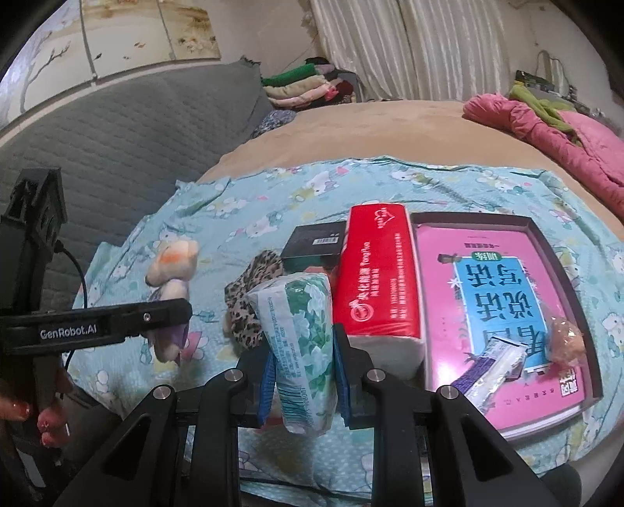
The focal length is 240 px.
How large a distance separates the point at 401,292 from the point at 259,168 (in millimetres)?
672

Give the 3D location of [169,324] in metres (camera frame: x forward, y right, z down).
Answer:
(0.140, -0.093, 0.039)

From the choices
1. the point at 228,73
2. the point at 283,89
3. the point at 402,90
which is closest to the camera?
the point at 228,73

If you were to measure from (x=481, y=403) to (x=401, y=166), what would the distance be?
0.525m

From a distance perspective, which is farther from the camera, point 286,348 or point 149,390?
point 149,390

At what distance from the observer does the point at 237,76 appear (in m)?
1.178

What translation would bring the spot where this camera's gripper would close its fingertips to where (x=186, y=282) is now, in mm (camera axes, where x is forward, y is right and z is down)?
(41, -95, -25)

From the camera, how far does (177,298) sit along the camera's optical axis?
0.504ft

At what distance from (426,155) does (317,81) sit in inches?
57.85

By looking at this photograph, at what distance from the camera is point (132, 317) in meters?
0.110

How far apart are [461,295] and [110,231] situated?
81.5 centimetres

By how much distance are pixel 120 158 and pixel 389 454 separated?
2.924ft

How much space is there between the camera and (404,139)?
666mm

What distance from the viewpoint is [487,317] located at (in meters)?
0.210

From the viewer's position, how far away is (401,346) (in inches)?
6.21

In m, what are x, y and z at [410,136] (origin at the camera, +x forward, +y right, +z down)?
(0.677, 0.349, -0.442)

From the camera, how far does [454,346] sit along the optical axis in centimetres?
20.2

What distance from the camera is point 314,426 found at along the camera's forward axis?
0.309 feet

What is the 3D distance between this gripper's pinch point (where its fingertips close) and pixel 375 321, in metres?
0.060

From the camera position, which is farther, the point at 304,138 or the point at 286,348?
the point at 304,138

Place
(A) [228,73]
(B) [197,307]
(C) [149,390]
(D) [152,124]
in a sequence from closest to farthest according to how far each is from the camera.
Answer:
(C) [149,390] < (B) [197,307] < (D) [152,124] < (A) [228,73]

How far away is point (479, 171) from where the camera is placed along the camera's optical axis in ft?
1.436

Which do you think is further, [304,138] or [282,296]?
[304,138]

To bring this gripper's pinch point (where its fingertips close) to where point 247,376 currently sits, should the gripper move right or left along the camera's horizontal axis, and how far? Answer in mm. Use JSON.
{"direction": "left", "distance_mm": 23}

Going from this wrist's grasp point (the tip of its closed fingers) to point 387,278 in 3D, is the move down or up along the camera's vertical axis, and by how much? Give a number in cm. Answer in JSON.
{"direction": "up", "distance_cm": 2.7}

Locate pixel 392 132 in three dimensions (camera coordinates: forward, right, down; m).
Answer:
(0.744, 0.309, -0.494)

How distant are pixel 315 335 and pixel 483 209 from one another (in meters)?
0.428
